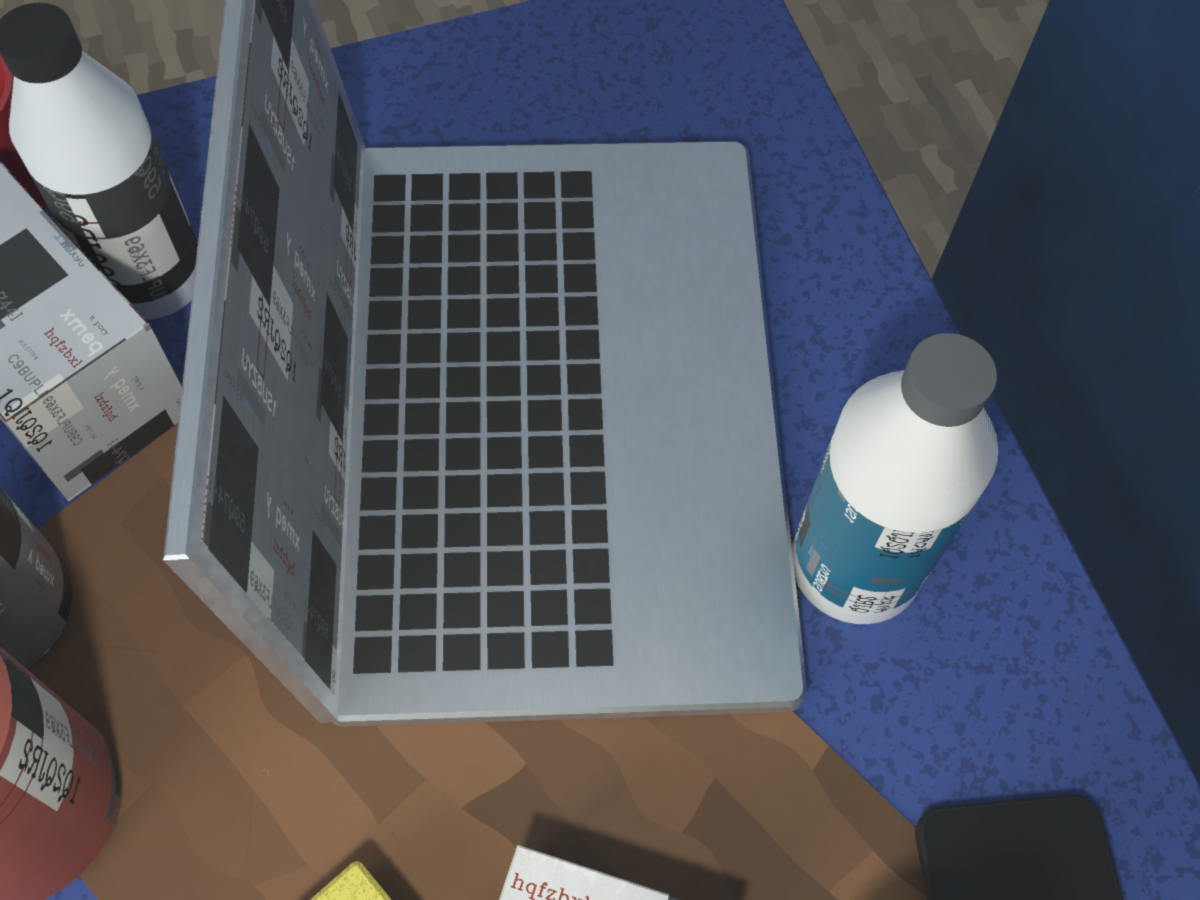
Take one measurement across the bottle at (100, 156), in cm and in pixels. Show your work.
Real size ≈ 5.4 cm
Endpoints: (39, 190), (150, 129)
Size in pixels = sqrt((150 - 39)^2 + (190 - 129)^2) = 127 px
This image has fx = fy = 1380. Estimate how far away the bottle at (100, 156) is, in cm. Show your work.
Distance from the camera = focal length * real size / size in pixels = 1380 * 5.4 / 127 = 58.7 cm
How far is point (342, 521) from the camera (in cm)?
60.7
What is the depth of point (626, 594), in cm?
60.4
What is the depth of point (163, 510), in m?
0.63
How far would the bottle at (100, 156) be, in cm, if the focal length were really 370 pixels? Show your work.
Distance from the camera = focal length * real size / size in pixels = 370 * 5.4 / 127 = 15.7 cm
